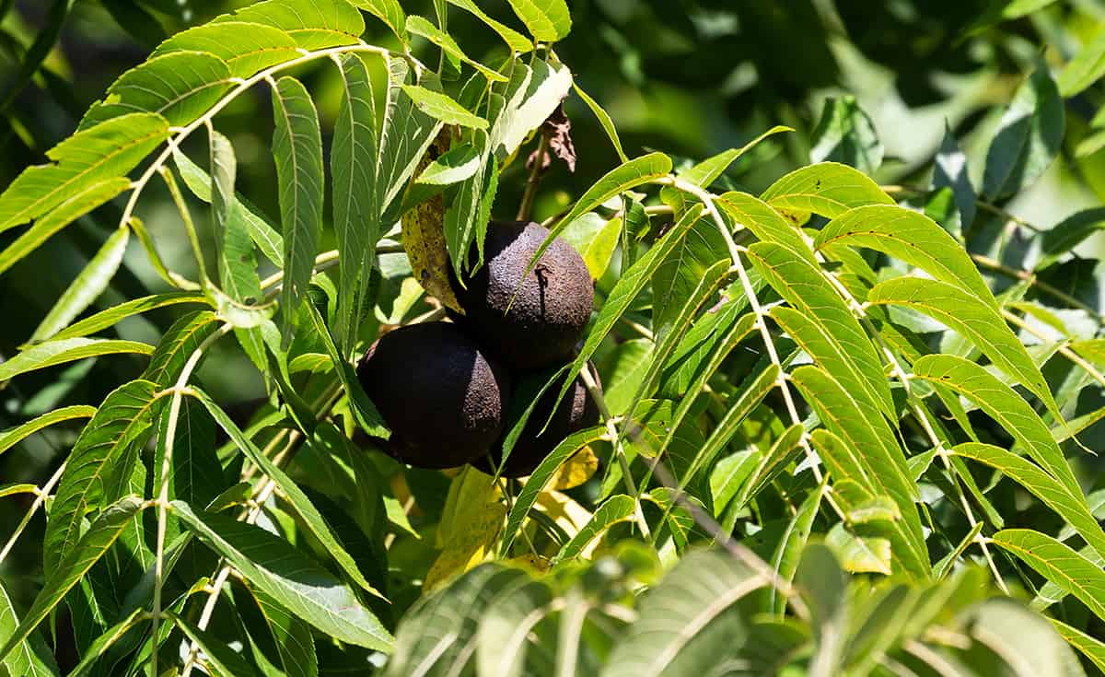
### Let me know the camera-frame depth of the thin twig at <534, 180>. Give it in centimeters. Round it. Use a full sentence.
From the viewpoint of this photo, the thin twig at <534, 180> is 72cm away.

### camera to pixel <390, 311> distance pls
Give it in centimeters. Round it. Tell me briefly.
The distance between the lens and pixel <390, 311> is 74cm.

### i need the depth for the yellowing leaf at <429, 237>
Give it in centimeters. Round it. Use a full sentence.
The photo places the yellowing leaf at <429, 237> at a depth of 63cm.

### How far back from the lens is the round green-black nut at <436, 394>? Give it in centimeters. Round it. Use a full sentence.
From where the picture was taken, the round green-black nut at <436, 394> is about 61cm away.

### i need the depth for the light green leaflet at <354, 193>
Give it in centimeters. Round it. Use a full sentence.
Relative to the camera, the light green leaflet at <354, 193> sits at a depth of 54cm.

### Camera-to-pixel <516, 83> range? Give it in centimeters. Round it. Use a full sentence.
Relative to the camera, pixel <516, 83> sits at a depth of 59cm.

